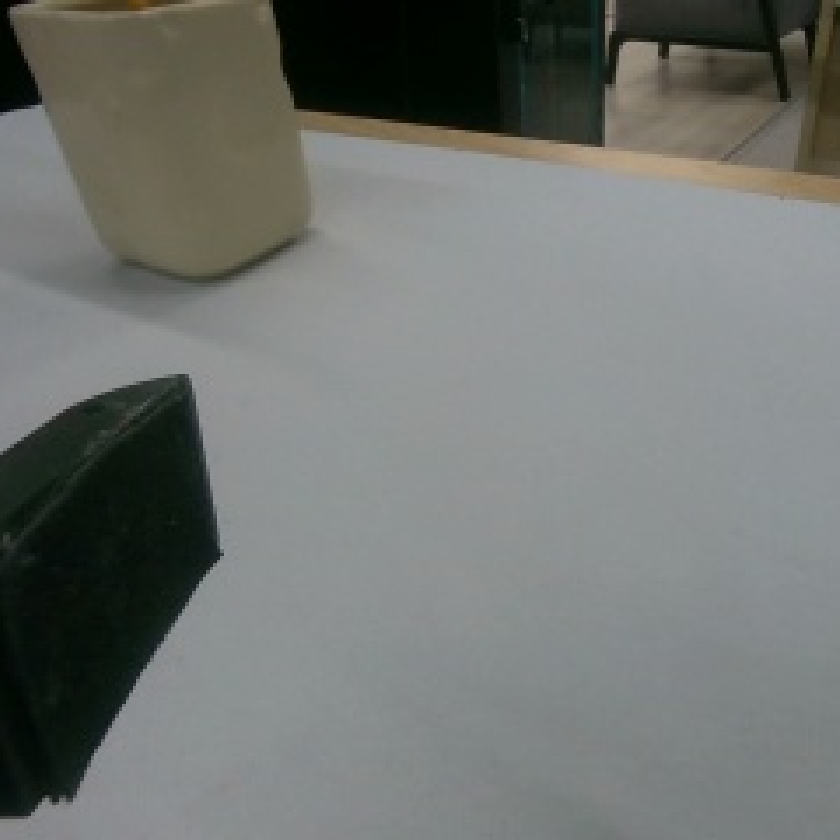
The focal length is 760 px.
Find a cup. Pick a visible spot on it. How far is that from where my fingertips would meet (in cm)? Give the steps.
Where the fingertips would meet: at (594, 464), depth: about 11.2 cm
Cup: at (166, 96), depth: about 28.9 cm
Ahead = object depth - fingertip depth = 28.9 - 11.2 = 17.7 cm
Right of the fingertips: about -14.9 cm
Down from the fingertips: about -13.0 cm
Total distance = sqrt(ahead^2 + right^2 + down^2) = sqrt(17.7^2 + (-14.9)^2 + (-13.0)^2) = 26.5 cm
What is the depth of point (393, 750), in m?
0.157
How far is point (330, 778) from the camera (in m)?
0.153
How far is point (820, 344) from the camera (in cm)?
27.6
